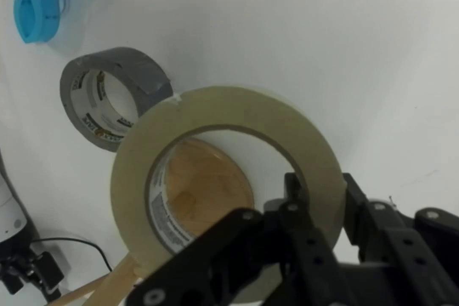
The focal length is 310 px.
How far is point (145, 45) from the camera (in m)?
0.311
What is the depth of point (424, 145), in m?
0.276
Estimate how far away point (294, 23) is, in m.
0.263
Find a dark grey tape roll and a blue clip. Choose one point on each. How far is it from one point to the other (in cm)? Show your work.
Dark grey tape roll: pixel (122, 62), depth ~ 28.5 cm
Blue clip: pixel (37, 13), depth ~ 30.9 cm
Difference in the image plane ~ 10.9 cm
Depth difference = 30.9 - 28.5 = 2.4 cm
Straight-line distance = sqrt(difference in the image plane**2 + depth difference**2) = sqrt(10.9**2 + 2.4**2) = 11.2 cm
